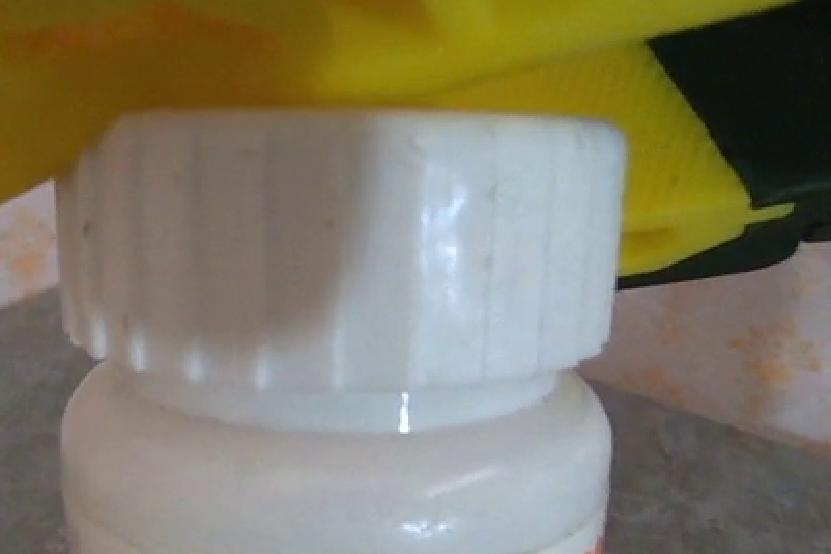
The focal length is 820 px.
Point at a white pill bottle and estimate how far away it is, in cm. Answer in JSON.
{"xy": [332, 552], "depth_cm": 5.1}
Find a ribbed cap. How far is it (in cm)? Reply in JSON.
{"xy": [342, 252], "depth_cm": 4.8}
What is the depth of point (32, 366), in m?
0.519
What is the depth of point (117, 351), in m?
0.056
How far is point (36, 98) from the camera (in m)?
0.048
